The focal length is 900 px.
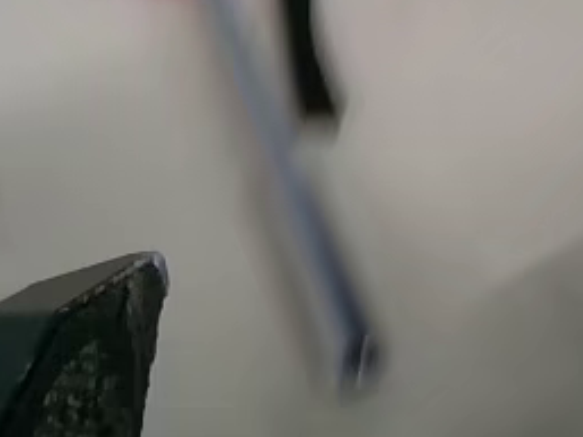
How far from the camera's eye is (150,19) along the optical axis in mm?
157

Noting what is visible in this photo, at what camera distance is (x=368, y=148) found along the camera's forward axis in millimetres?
139

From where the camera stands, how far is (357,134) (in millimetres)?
141

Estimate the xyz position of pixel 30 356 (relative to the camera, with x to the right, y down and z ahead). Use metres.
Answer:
(-0.020, 0.011, 0.071)

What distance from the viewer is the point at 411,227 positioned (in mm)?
131

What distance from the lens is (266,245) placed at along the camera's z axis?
128 mm

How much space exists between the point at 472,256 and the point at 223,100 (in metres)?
0.048

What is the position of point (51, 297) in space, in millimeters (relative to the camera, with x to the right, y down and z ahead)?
(-21, 7, 82)

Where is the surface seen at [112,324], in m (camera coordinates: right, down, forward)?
(-0.017, 0.010, 0.086)

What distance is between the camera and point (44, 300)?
0.267 ft

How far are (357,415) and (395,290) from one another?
0.063ft

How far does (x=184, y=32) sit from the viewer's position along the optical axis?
155 millimetres

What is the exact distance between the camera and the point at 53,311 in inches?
3.02

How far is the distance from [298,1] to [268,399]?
0.249 feet

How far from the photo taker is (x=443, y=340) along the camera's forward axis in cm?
12.0

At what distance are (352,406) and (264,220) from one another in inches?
1.21
